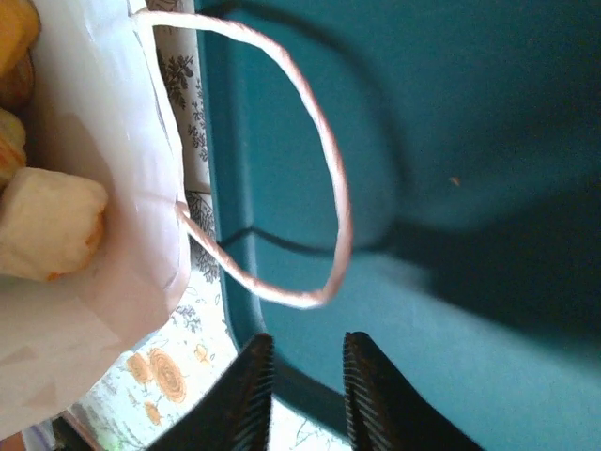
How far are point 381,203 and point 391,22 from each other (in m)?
0.049

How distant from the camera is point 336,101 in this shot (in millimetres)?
110

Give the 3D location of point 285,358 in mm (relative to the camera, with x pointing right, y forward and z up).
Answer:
(-7, 156, -55)

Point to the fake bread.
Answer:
(47, 225)

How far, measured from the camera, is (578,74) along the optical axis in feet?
0.248

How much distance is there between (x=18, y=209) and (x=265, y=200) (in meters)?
0.104

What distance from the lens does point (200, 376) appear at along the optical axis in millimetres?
211

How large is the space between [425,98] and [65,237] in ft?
0.520

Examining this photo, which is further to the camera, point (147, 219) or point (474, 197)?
point (147, 219)

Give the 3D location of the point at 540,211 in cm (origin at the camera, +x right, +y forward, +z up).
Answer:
(5.6, 8.6, 0.4)

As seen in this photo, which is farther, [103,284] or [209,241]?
[103,284]

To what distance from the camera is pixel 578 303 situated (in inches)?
3.37

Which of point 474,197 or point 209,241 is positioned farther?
point 209,241

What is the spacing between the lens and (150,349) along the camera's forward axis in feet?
0.791

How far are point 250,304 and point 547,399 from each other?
0.108 m

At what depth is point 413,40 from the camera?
9.3cm

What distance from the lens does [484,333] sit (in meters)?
0.101

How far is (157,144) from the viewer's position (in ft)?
0.517
